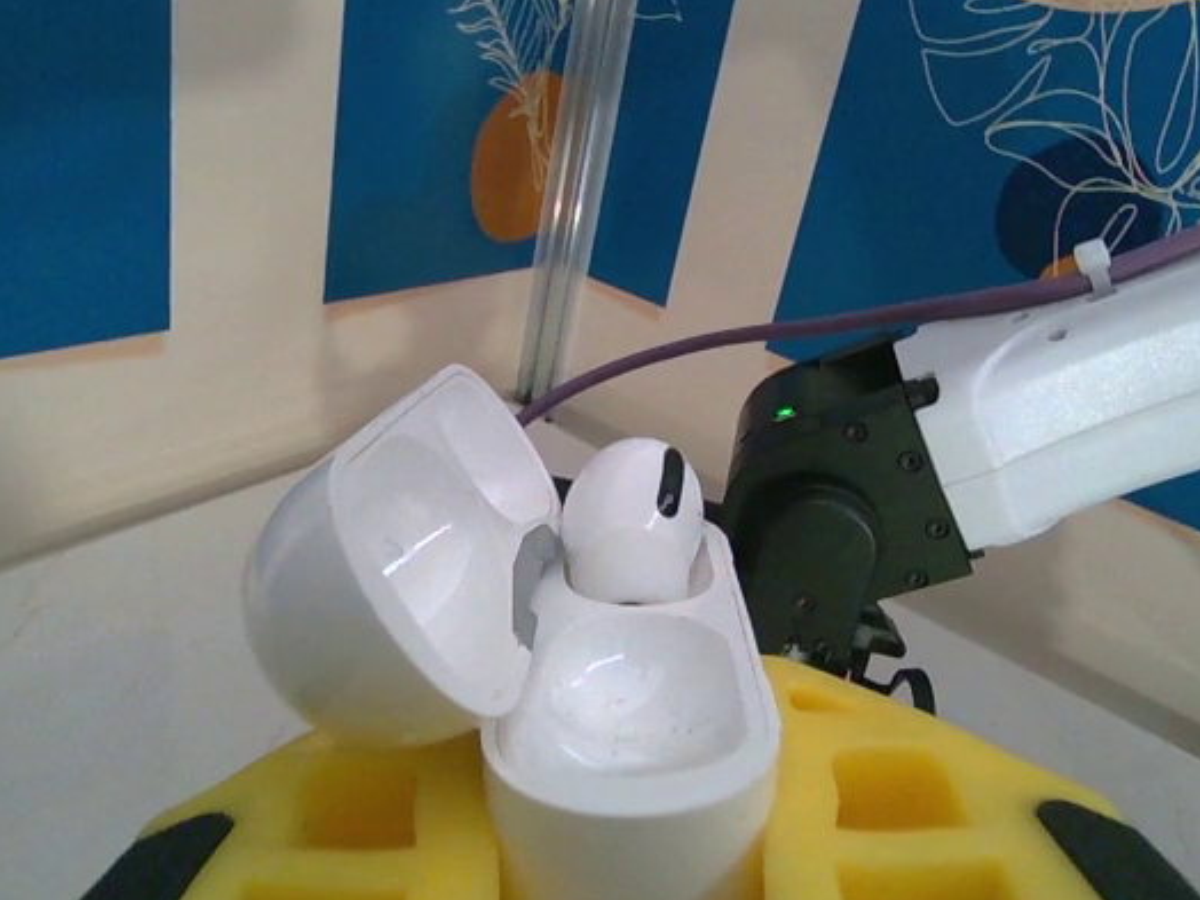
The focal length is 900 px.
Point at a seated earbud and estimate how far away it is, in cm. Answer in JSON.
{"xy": [630, 516], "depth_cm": 8.3}
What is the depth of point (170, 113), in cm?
55.6
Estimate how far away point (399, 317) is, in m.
0.783
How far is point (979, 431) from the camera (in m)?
0.244
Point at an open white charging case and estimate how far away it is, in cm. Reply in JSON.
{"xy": [630, 733], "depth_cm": 6.2}
